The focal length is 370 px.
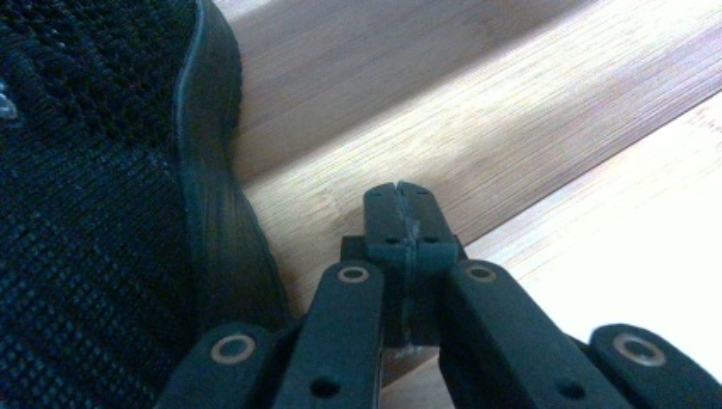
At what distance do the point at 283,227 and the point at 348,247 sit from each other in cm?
4.1

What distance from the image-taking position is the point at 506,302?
0.206 ft

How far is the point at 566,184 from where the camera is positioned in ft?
0.375

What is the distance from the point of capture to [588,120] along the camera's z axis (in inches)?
4.77

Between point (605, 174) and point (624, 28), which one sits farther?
point (624, 28)

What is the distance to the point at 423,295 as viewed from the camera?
0.263 feet

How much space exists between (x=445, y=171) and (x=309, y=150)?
1.96 inches

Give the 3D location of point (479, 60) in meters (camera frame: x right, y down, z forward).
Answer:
(0.045, -0.055, 0.141)

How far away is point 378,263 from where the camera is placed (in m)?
0.079

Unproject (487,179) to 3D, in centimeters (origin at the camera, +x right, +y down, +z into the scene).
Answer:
(4.1, -0.8, 11.8)

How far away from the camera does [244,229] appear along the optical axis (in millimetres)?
98

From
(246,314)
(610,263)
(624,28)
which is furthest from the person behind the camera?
(624,28)

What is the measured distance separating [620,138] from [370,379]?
0.114 meters

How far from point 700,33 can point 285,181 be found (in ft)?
0.508

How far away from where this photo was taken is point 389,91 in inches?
5.59

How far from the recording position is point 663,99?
120 millimetres

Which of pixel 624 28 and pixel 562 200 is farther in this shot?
pixel 624 28

